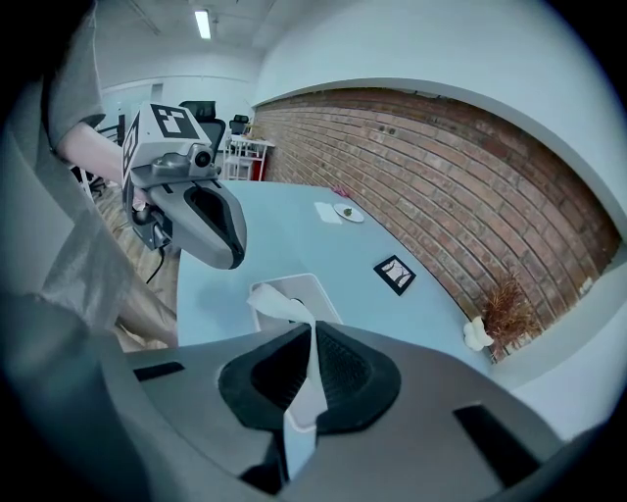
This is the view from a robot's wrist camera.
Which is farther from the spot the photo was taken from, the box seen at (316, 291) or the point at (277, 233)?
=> the point at (277, 233)
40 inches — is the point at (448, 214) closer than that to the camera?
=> yes
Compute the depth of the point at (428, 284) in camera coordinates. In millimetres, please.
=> 481 millimetres
